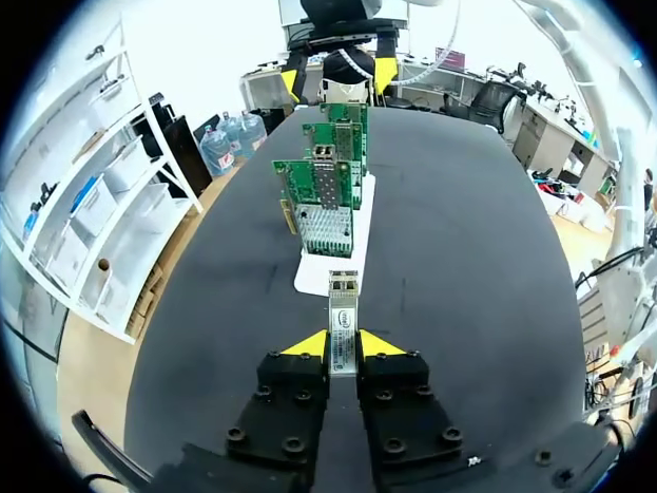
Between the point at x=491, y=203 and the point at x=221, y=405, which is nearer the lens?
=> the point at x=221, y=405
If I drew a straight line from the point at x=254, y=336 to the point at x=498, y=163, how long would it be in inches?
=> 23.9 in
From the viewpoint of this shot, is the point at x=498, y=163 under 8 in away?
=> no
Can you tell how far the point at x=192, y=356 is from the camera in inches?
=> 8.7 in
